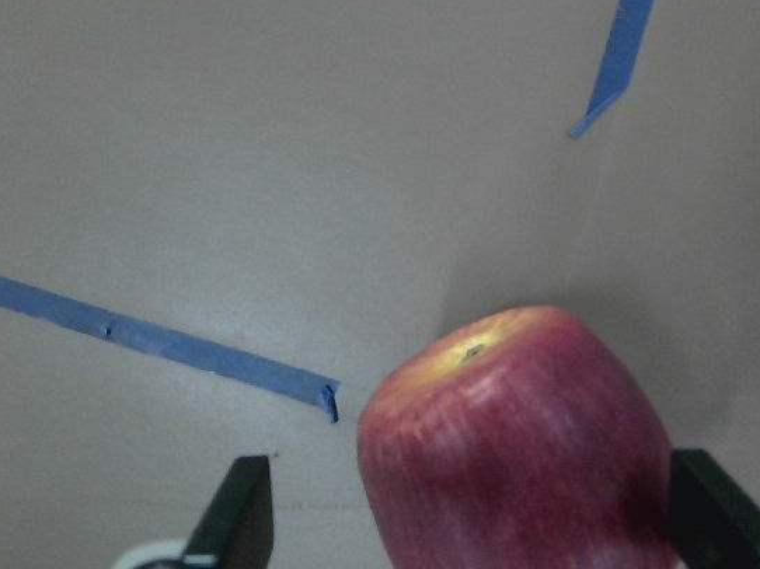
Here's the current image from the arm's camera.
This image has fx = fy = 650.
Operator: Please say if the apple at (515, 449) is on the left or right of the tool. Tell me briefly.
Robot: The apple at (515, 449)? right.
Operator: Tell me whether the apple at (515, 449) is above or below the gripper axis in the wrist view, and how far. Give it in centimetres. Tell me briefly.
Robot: You need 0.9 cm up.
